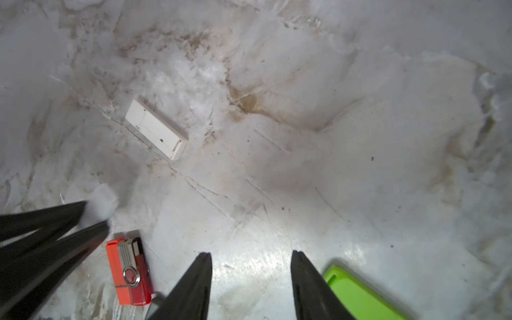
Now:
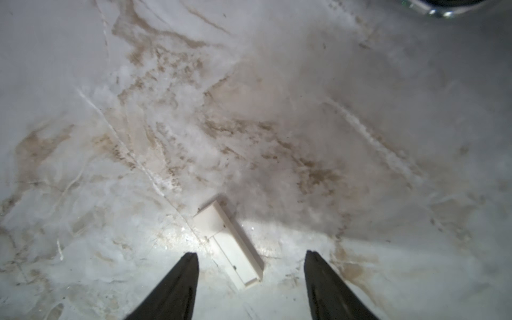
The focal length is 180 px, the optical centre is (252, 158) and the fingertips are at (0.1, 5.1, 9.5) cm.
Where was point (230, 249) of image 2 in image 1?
[154, 126]
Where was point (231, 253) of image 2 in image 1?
[155, 129]
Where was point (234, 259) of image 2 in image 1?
[159, 133]
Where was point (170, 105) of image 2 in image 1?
[98, 51]
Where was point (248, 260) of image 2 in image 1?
[170, 131]
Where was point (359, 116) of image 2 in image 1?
out of view
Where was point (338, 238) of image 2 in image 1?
[228, 81]
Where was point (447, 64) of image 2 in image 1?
out of view
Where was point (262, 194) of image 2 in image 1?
[167, 78]
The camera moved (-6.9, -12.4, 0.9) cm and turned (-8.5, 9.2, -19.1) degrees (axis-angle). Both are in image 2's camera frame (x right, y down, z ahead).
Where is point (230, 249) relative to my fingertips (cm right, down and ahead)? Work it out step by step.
Same point in image 1: (154, 126)
Lens distortion: small
With the camera's turn undone = (154, 126) rotated by (8.5, -9.2, 19.1) degrees = (130, 51)
Disparity in y = 51 − 249 = -198 px
Pixels from centre = 51 − 158 = -107 px
Depth = (focal length × move down − pixels from centre × move ahead) / disparity = (180 × (-12.4) − (-107) × 0.9) / (-198) = (-2232 − (-96.3)) / (-198) = -2135.7 / (-198) = 10.8 cm
Right of the camera ≈ -1.3 cm
Down from the camera ≈ 5.1 cm
From the fingertips = (right, down, depth) − fingertips = (-1.3, 5.1, 10.8) − (0.1, 5.1, 9.5) = (-1.4, 0.0, 1.3) cm
Between the fingers? maybe
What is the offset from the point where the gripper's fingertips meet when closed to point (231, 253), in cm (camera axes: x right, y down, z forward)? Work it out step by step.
Same point in image 1: (155, 129)
Lens distortion: small
With the camera's turn undone = (155, 129) rotated by (8.5, -9.2, 19.1) degrees = (131, 55)
Disparity in y = 55 − 253 = -198 px
Pixels from centre = 55 − 158 = -103 px
Depth = (focal length × move down − pixels from centre × move ahead) / disparity = (180 × (-12.4) − (-103) × 0.9) / (-198) = (-2232 − (-92.7)) / (-198) = -2139.3 / (-198) = 10.8 cm
Right of the camera ≈ -1.2 cm
Down from the camera ≈ 5.3 cm
From the fingertips = (right, down, depth) − fingertips = (-1.2, 5.3, 10.8) − (0.1, 5.1, 9.5) = (-1.3, 0.2, 1.3) cm
Between the fingers? maybe
